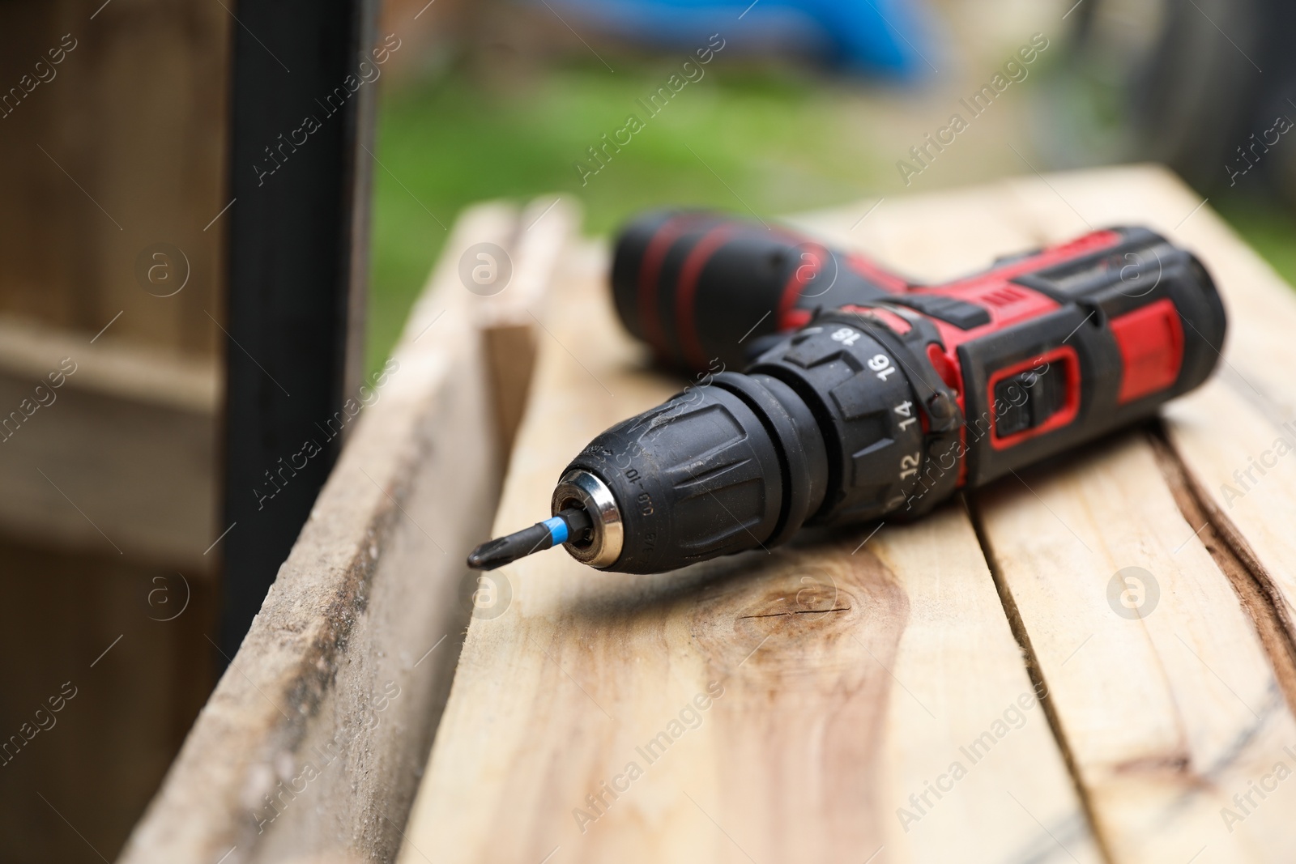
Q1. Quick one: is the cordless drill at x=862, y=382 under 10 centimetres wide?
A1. yes

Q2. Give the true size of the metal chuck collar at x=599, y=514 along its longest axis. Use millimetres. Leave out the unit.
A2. 22

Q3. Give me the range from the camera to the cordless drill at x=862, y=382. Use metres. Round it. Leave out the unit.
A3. 0.38

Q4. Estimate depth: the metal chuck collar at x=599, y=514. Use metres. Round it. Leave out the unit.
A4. 0.36

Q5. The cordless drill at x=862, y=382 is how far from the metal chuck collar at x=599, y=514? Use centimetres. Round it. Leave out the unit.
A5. 7

